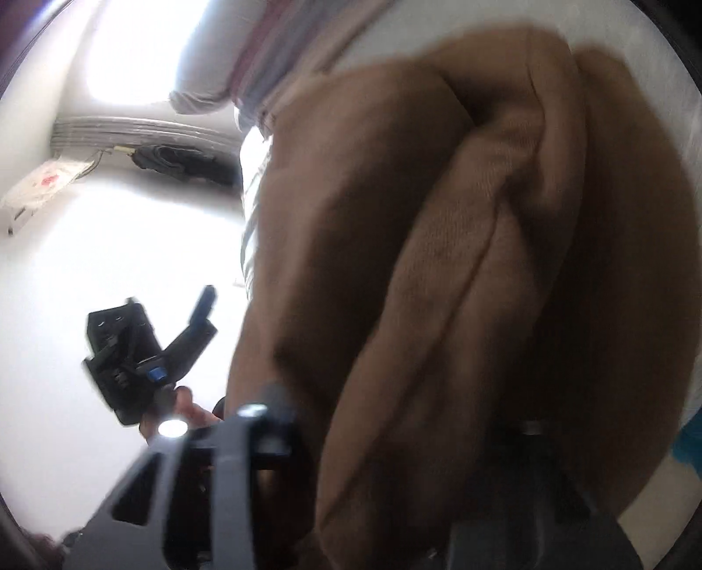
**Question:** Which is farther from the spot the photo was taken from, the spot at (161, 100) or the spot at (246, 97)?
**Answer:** The spot at (161, 100)

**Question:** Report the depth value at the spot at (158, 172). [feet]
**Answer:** 6.3 ft

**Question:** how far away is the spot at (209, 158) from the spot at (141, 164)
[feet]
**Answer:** 2.4 ft

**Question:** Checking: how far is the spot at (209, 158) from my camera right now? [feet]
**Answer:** 6.6 ft

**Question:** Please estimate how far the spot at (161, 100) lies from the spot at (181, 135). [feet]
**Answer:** 1.6 ft

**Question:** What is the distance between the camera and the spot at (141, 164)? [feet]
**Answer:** 5.8 ft

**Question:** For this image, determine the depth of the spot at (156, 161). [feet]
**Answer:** 5.8 ft

